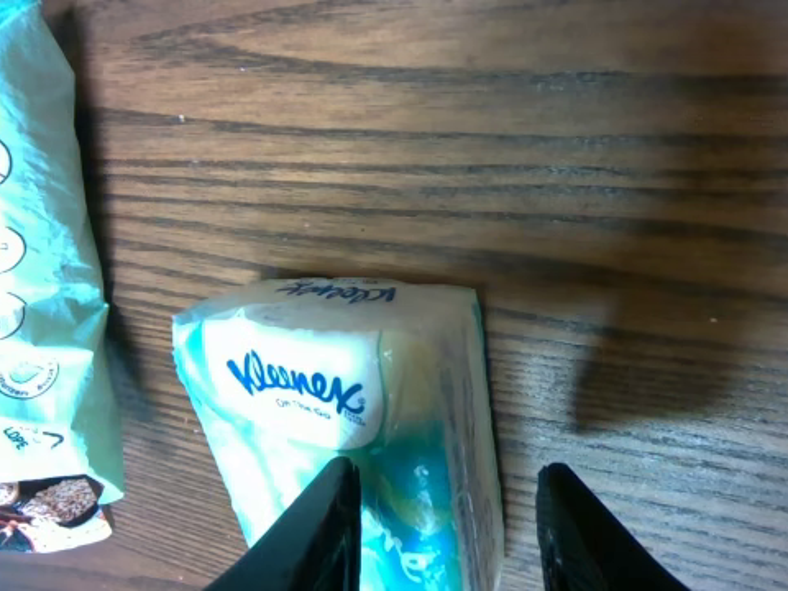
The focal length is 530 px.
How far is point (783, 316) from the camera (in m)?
0.084
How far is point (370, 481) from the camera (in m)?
0.091
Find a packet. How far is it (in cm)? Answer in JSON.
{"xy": [330, 366], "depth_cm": 8.6}
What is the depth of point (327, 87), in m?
0.094
